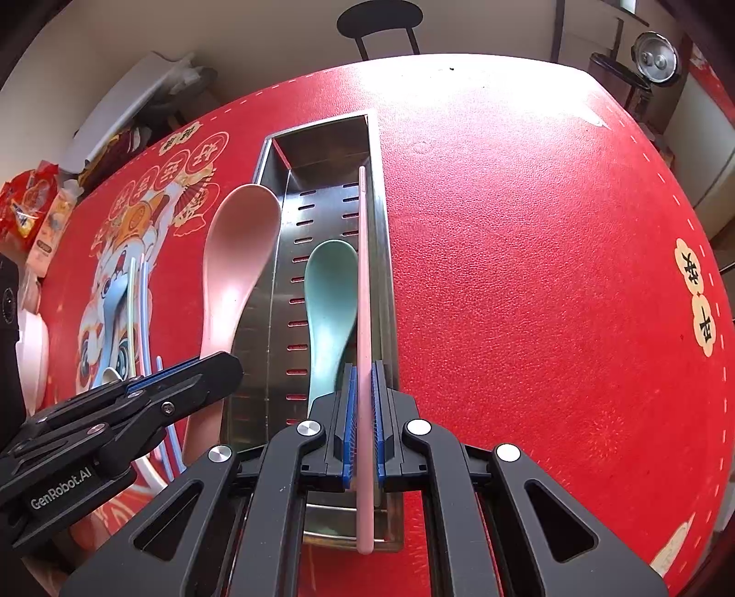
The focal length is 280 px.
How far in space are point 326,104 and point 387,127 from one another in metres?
0.099

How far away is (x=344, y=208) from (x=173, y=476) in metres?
0.260

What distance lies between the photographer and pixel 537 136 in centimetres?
19.8

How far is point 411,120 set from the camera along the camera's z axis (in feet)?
0.761

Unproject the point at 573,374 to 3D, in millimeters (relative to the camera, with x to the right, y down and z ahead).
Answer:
(130, 42, 135)

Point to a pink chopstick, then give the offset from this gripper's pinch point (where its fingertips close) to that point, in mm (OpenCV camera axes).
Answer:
(363, 275), offset (0, -51, 10)

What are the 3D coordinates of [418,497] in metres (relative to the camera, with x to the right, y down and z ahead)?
(0.032, 0.110, 0.134)

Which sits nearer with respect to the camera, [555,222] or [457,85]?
[555,222]

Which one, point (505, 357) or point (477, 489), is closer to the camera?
point (477, 489)

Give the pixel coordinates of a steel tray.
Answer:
(275, 275)

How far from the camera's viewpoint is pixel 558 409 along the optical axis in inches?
5.16

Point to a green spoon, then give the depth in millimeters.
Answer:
(330, 302), 166 millimeters

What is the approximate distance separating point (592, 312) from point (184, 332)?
1.017 feet

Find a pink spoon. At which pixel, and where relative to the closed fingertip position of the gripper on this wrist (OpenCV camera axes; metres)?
(231, 261), offset (-0.064, -0.058, -0.002)

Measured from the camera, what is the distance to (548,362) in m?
0.142

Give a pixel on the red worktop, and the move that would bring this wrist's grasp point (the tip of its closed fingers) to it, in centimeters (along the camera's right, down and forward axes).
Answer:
(528, 275), offset (10.7, -5.6, 3.3)

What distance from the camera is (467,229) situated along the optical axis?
0.182 metres

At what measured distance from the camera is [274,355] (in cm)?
17.9

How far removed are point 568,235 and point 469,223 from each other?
0.259 feet

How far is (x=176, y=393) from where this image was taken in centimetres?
8.4

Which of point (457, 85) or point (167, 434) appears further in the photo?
point (457, 85)

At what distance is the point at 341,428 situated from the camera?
0.261 ft
